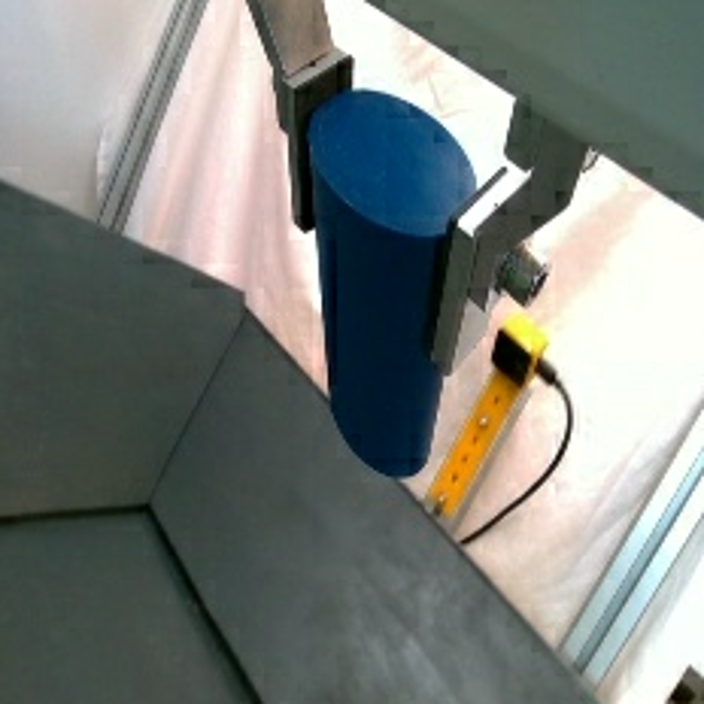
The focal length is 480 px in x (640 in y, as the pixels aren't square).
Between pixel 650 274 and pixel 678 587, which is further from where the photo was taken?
pixel 650 274

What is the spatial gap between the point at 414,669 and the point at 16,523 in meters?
0.336

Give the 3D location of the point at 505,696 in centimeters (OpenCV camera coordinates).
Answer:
(12.7, 21.4, 38.6)

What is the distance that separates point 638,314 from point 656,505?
0.500ft

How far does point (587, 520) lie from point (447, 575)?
16.5 cm

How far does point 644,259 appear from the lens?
0.504 m

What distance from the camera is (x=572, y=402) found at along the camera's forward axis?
0.513m

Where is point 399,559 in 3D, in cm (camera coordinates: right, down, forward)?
(4.5, 14.8, 44.7)

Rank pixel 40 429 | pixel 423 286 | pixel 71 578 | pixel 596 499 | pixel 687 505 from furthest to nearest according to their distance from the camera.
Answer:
pixel 596 499 > pixel 687 505 > pixel 40 429 > pixel 71 578 > pixel 423 286

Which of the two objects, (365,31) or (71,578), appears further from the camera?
(365,31)

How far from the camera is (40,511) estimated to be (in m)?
0.385

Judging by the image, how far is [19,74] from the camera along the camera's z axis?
0.788 meters

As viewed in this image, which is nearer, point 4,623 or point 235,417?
point 4,623

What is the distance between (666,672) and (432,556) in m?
0.220

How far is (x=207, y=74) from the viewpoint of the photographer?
880mm

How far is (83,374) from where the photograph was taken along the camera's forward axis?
42.8 cm

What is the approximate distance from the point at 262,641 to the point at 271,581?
41 millimetres

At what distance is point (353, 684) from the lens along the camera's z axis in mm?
387

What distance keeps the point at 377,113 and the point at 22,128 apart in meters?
0.920

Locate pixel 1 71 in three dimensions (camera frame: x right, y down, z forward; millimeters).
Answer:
(-566, -340, 768)

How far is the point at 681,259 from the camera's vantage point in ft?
1.599

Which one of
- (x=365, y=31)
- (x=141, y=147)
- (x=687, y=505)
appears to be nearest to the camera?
(x=687, y=505)

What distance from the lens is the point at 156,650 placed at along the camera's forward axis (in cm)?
36.8
